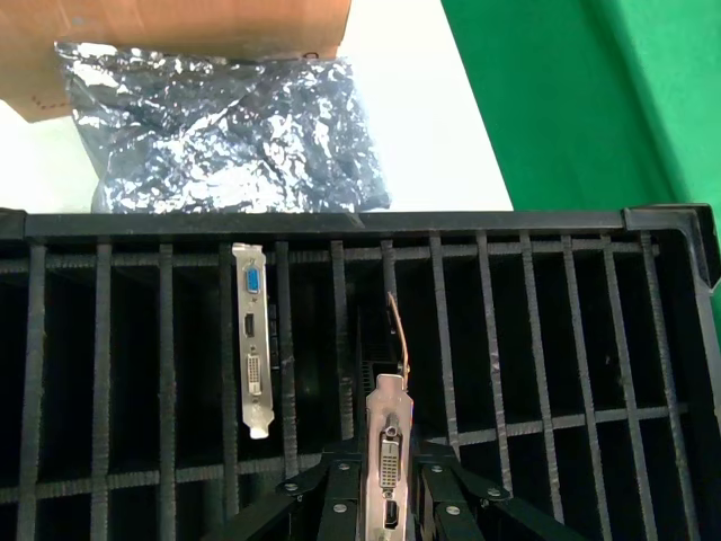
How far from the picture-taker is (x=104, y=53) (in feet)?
1.10

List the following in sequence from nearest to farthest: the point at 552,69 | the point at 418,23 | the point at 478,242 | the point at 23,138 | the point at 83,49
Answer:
the point at 478,242 < the point at 83,49 < the point at 23,138 < the point at 418,23 < the point at 552,69

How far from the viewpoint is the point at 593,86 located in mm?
677

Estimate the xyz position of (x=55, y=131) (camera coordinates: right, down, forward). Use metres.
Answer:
(-0.293, -0.135, 0.416)

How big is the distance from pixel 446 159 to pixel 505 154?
46.7 centimetres

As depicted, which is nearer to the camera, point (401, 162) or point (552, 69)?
point (401, 162)

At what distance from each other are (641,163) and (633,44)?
0.541 ft

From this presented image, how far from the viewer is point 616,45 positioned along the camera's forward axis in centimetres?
62.4

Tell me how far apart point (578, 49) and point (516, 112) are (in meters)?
0.17

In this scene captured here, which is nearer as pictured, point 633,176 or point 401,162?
point 401,162

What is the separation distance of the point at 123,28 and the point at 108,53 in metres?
0.02

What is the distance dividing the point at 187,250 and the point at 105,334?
0.06 metres

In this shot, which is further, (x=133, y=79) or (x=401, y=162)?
(x=401, y=162)

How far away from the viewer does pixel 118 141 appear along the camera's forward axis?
35.8 centimetres

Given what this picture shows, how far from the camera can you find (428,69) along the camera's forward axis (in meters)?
0.51

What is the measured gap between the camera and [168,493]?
22.6 centimetres

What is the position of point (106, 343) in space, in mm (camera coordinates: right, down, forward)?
(-137, 37, 233)

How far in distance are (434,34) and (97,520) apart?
553 mm

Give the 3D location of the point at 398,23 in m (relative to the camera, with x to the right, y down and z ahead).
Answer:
(0.041, -0.294, 0.515)

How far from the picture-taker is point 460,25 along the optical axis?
0.92 metres

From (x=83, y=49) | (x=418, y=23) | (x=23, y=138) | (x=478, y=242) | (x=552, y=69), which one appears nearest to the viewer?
(x=478, y=242)

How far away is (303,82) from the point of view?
398 millimetres

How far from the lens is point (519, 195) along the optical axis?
0.90 m
